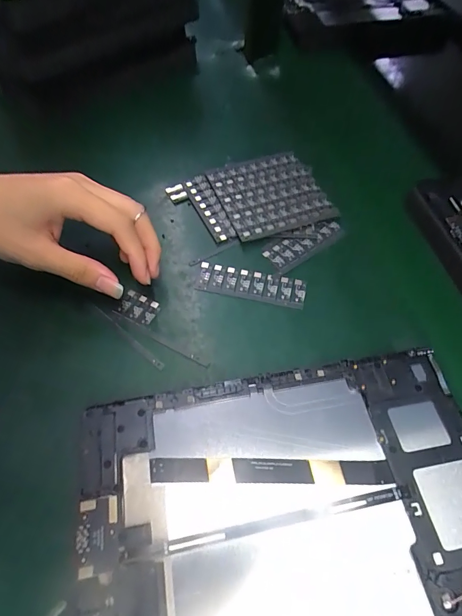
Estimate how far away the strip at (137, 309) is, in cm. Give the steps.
Opposite edges: (121, 299), (156, 317)
Real size ~ 3.3 cm
Size in pixels = sqrt((156 - 121)**2 + (317 - 299)**2) = 39 px
Focal length ~ 380 px
Distance from the camera = focal length * real size / size in pixels = 380 * 3.3 / 39 = 32.2 cm
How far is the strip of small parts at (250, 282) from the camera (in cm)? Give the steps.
Opposite edges: (197, 274), (305, 295)
Real size ~ 9.9 cm
Size in pixels = sqrt((305 - 197)**2 + (295 - 274)**2) = 110 px
Distance from the camera = focal length * real size / size in pixels = 380 * 9.9 / 110 = 34.2 cm
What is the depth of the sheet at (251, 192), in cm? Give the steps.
Opposite edges: (173, 203), (306, 165)
Real size ~ 14.3 cm
Size in pixels = sqrt((306 - 173)**2 + (203 - 165)**2) = 138 px
Distance from the camera = focal length * real size / size in pixels = 380 * 14.3 / 138 = 39.4 cm
